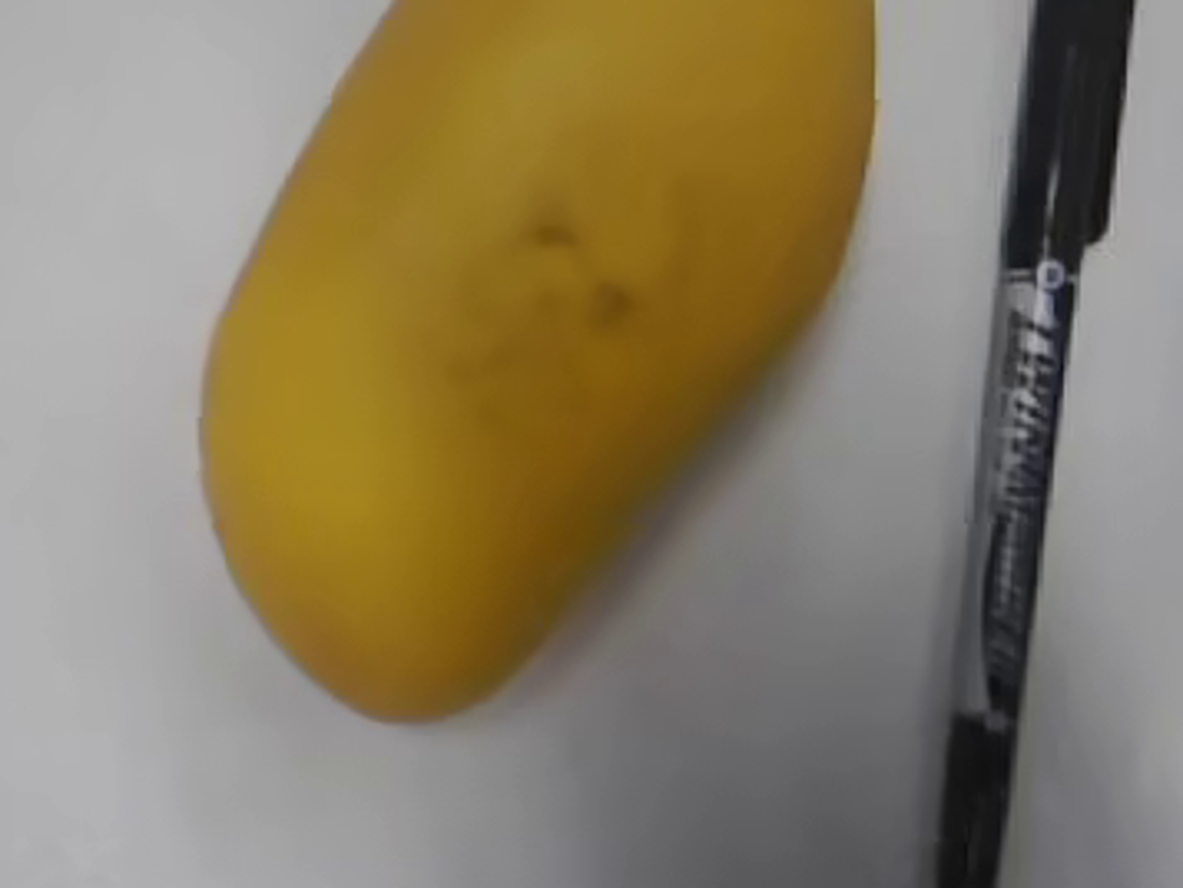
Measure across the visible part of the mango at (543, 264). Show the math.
Real size: about 6.0 cm
Opposite edges: (325, 119), (741, 397)
Size in pixels = sqrt((741 - 325)^2 + (397 - 119)^2) = 500 px
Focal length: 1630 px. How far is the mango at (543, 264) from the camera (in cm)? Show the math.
Depth = focal length * real size / size in pixels = 1630 * 6.0 / 500 = 19.6 cm
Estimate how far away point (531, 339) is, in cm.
18.4
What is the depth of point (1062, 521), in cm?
23.8
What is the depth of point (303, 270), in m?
0.188
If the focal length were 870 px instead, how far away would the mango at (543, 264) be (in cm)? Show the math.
Depth = focal length * real size / size in pixels = 870 * 6.0 / 500 = 10.4 cm
